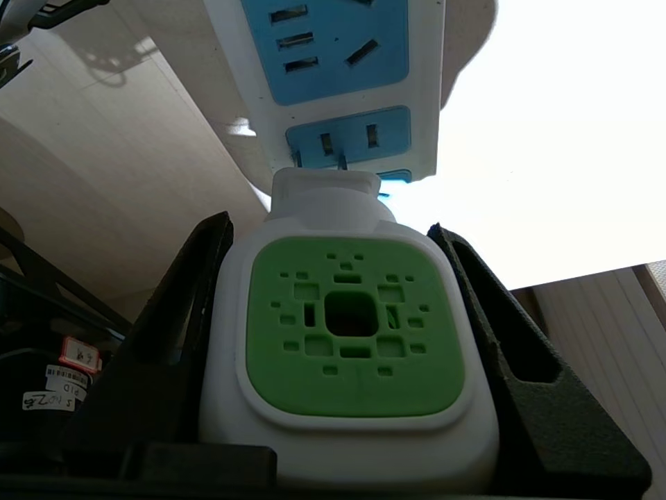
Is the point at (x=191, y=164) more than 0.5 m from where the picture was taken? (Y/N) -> Y
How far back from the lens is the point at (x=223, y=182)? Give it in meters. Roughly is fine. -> About 1.22 m from the camera.
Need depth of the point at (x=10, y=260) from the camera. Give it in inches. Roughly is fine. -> Somewhere near 13 in.
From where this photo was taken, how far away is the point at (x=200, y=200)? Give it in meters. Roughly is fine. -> Close to 1.27 m.
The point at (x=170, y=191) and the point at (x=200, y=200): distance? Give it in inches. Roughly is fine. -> It comes to 3 in.
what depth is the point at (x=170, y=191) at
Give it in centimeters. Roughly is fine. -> Approximately 123 cm.
